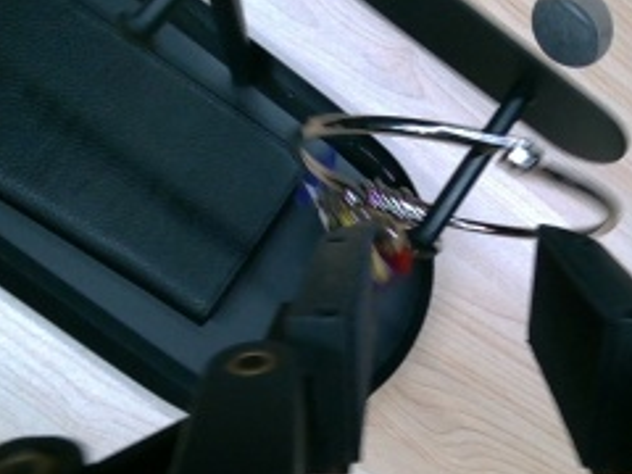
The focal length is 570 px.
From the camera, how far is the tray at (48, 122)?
0.303 m
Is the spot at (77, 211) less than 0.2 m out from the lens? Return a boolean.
False
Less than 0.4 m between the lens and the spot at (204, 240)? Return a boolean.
True
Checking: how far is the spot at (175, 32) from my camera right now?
0.307 m
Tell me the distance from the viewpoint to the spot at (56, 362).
0.295 m
